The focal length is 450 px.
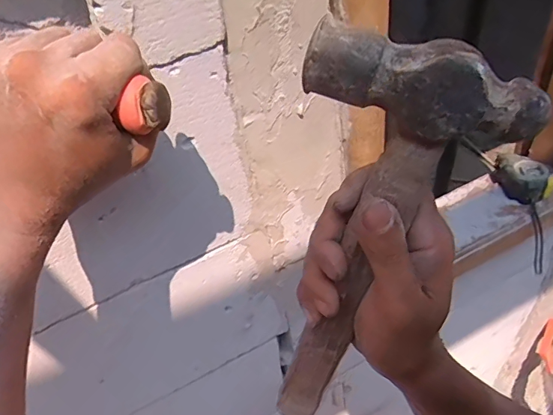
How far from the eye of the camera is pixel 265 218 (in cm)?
46.9

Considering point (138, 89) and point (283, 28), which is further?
point (283, 28)

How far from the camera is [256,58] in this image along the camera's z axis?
1.219ft

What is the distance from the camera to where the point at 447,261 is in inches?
9.70

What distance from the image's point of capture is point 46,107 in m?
0.22

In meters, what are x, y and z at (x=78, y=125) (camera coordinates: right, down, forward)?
(-0.095, -0.039, 0.221)

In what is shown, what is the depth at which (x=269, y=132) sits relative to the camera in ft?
1.35

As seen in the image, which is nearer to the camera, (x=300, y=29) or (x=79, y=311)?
(x=300, y=29)

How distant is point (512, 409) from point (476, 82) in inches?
11.36

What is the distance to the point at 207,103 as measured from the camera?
36.6cm

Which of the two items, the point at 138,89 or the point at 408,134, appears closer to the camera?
the point at 408,134

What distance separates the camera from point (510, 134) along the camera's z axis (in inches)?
7.66

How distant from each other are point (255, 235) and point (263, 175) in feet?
0.24

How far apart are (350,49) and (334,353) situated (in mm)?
199

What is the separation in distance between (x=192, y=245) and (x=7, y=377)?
22.3 centimetres

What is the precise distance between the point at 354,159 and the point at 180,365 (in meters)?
0.33

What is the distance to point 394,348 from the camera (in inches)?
9.42

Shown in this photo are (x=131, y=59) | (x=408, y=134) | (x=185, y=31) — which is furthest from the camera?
(x=185, y=31)

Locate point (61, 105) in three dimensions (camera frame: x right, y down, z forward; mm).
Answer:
(-100, -47, 215)

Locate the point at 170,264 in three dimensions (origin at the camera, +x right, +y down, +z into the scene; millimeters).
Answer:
(-106, 58, 453)

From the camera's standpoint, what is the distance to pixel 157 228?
1.399ft

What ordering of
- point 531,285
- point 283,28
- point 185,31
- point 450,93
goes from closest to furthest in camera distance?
point 450,93
point 185,31
point 283,28
point 531,285

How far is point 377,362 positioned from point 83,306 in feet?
0.96
